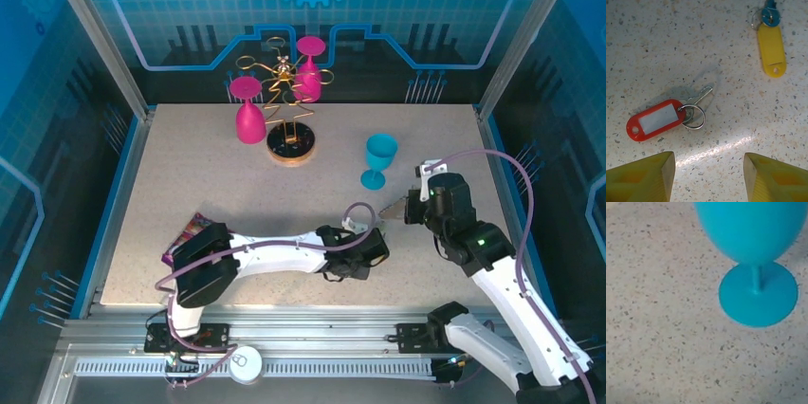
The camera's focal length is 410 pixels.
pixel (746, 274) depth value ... 40.0 cm
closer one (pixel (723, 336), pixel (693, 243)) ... Pixel (723, 336)
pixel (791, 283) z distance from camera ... 38.8 cm
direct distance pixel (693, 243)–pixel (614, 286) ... 8.9 cm
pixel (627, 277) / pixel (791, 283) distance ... 16.1 cm
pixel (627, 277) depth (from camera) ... 42.1 cm
